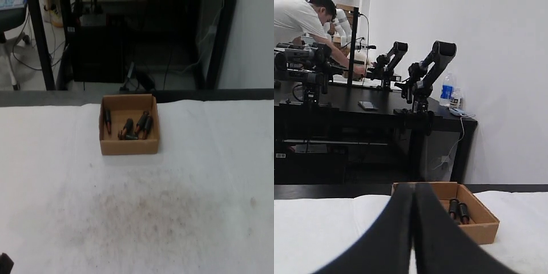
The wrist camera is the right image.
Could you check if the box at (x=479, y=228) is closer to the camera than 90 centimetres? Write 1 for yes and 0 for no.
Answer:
1
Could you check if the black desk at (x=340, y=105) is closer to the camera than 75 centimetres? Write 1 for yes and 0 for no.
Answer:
0
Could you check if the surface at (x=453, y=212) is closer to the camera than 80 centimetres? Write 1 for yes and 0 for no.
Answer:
1
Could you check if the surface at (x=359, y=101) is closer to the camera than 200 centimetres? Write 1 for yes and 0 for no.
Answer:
1
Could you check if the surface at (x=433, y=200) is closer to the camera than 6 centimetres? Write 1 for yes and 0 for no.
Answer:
0
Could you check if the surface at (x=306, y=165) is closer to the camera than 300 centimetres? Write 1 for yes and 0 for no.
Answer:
1
